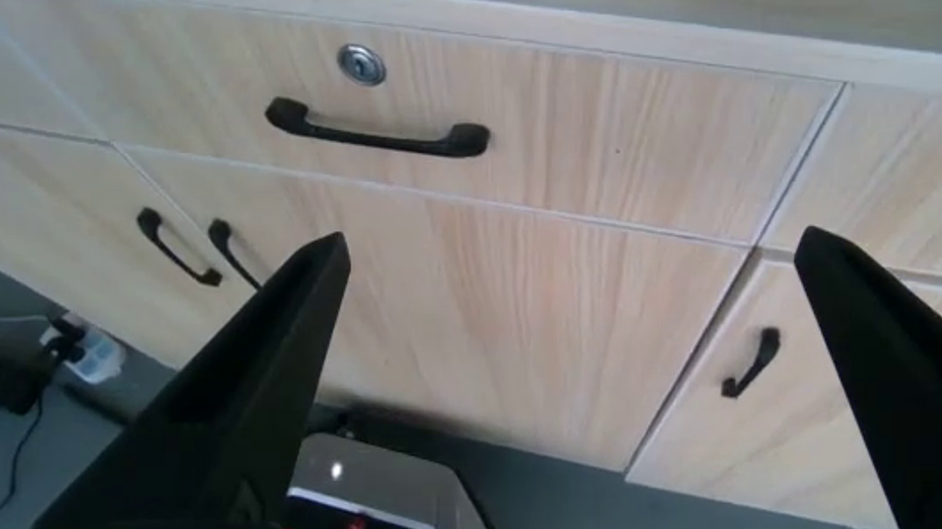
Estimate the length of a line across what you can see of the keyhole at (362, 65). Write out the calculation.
Actual size: about 2.5 cm
Edges: (339, 51), (386, 79)
Size in the image = sqrt((386 - 339)^2 + (79 - 51)^2) = 55 px
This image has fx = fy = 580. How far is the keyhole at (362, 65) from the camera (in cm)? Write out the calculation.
Depth = focal length * actual size / size in the image = 580 * 2.5 / 55 = 26.4 cm
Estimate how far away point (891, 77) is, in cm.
24.0
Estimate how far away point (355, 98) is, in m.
0.30
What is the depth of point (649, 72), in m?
0.26
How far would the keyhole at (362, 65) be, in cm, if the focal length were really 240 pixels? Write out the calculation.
Depth = focal length * actual size / size in the image = 240 * 2.5 / 55 = 10.9 cm
